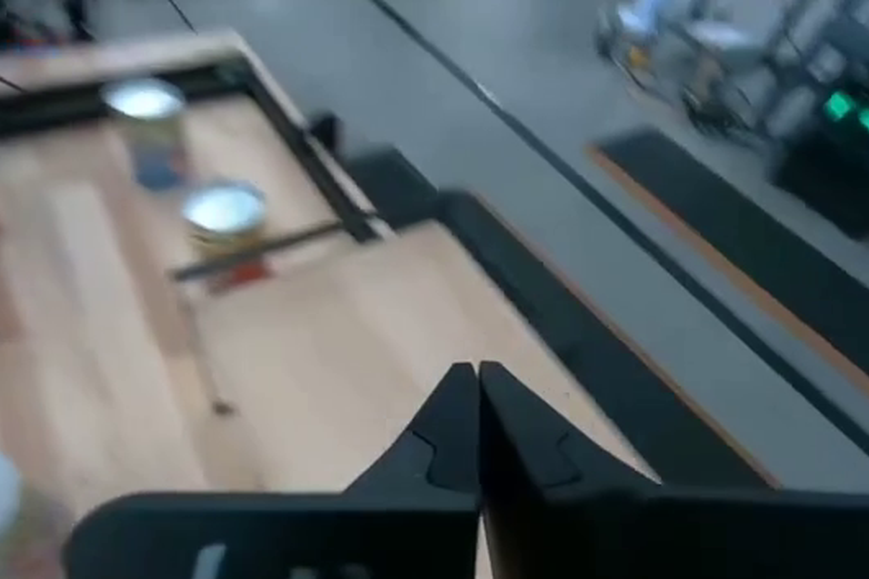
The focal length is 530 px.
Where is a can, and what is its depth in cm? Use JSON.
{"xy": [144, 100], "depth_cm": 55.4}
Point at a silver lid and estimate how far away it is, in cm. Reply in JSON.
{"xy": [225, 210], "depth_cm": 47.2}
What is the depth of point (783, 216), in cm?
213.1
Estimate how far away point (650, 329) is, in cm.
166.4
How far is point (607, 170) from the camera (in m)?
2.18
